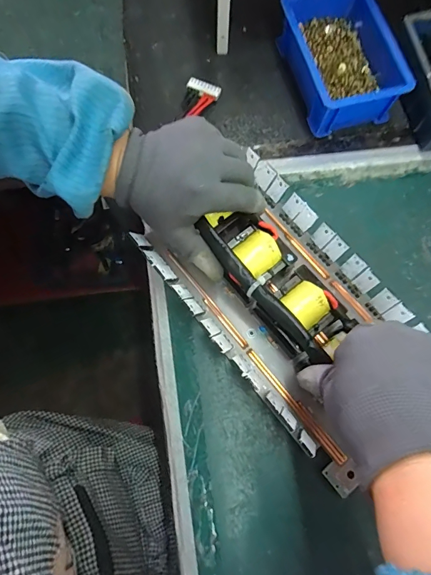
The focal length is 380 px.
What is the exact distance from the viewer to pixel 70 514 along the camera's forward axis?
368 millimetres

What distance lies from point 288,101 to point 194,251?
9.39 inches

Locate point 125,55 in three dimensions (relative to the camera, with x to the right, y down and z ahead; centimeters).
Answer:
(-10.6, -27.3, 44.0)

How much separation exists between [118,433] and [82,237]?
1.676 feet

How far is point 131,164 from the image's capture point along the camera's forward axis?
299mm

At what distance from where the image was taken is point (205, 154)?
0.29 meters

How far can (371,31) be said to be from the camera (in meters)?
0.41

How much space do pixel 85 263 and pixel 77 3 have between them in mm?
515

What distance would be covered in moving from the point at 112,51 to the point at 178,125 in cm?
21.9

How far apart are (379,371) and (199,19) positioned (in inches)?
18.06

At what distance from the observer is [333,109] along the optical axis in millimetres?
367

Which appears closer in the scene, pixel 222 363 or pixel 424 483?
pixel 424 483

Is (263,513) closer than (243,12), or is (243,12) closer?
(263,513)

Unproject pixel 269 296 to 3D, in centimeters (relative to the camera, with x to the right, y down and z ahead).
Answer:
(4.3, 0.7, 29.9)

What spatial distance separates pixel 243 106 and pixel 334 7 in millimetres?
149

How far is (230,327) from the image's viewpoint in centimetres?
34.4

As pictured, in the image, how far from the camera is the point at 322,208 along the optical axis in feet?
1.28

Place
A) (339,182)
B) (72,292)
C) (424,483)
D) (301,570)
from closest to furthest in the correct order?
(424,483), (301,570), (339,182), (72,292)

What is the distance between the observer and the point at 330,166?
0.40 m

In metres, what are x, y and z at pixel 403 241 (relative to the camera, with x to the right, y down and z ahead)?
(0.191, -0.047, 0.379)

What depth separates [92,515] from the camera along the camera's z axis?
385 millimetres

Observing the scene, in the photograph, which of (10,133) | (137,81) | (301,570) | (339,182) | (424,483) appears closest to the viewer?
(424,483)

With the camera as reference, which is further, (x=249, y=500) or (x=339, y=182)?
(x=339, y=182)
